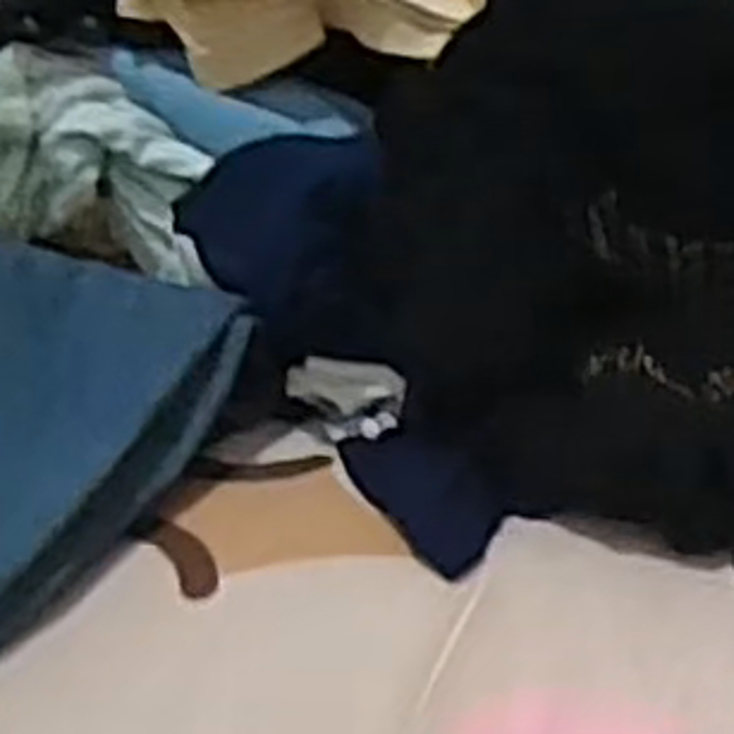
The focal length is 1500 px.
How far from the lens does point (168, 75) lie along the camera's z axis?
0.73 m

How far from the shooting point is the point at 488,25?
651 millimetres

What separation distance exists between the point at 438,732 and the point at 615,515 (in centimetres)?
12.4

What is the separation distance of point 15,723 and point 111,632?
0.151ft

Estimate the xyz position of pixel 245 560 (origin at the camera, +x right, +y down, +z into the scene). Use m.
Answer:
(-0.045, 0.072, 0.556)

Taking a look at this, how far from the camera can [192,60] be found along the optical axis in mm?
714

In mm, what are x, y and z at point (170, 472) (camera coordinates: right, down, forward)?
(-75, 41, 590)

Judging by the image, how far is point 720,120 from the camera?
575 millimetres

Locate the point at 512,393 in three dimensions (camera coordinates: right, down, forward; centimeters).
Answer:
(5.7, 1.0, 58.1)

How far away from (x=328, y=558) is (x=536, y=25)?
236mm

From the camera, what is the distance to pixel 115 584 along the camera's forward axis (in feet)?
1.82

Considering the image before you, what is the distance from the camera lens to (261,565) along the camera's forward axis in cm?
55.7

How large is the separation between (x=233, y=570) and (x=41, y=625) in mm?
70

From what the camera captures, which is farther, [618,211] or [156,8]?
[156,8]

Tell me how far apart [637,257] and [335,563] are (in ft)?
0.54

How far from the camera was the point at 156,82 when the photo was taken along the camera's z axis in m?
0.73

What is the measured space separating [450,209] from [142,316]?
0.449ft

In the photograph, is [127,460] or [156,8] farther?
[156,8]

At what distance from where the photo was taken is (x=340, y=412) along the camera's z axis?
63.2 centimetres

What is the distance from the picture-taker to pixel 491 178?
1.992ft
